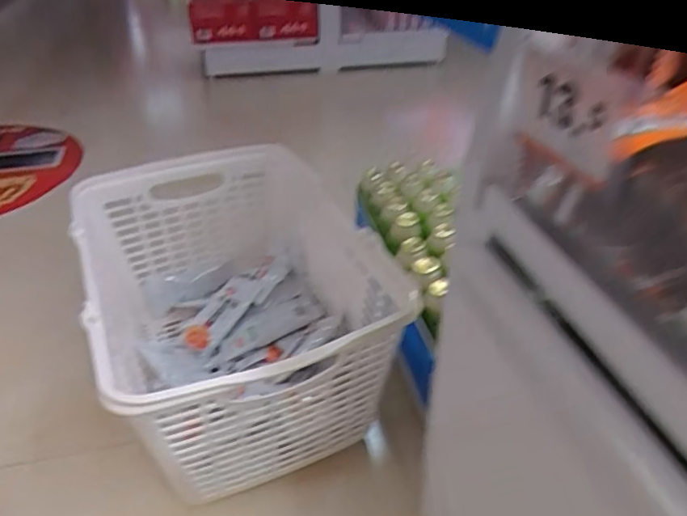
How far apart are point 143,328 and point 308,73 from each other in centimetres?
124.5

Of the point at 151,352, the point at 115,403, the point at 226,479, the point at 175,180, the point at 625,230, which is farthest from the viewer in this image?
the point at 175,180

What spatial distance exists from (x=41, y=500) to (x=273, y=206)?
1.556 ft

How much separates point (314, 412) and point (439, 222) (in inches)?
11.71

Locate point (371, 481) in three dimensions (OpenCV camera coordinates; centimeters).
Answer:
(3.2, 25.4, 61.8)

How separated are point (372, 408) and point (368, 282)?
0.14 metres

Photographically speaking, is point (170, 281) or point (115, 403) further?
point (170, 281)

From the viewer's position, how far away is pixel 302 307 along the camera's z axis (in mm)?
741

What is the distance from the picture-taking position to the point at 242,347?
723 millimetres

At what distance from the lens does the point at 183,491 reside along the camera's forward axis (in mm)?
580

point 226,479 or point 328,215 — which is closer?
point 226,479

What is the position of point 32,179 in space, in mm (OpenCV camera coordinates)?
(-696, -175, 1217)

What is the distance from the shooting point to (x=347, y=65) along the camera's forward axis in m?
1.82

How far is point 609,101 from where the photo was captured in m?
0.27

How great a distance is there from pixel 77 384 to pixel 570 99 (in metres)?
0.96

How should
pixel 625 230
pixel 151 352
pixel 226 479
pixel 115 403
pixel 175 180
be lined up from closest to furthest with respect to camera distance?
pixel 625 230
pixel 115 403
pixel 226 479
pixel 151 352
pixel 175 180

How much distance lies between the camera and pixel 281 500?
61.9cm

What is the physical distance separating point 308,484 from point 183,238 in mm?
405

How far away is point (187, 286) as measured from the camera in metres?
0.82

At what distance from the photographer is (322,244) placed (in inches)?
29.11

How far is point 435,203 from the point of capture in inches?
28.99

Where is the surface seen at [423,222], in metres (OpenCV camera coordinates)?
(0.106, -0.048, 0.723)

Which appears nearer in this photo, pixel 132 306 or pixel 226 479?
pixel 226 479
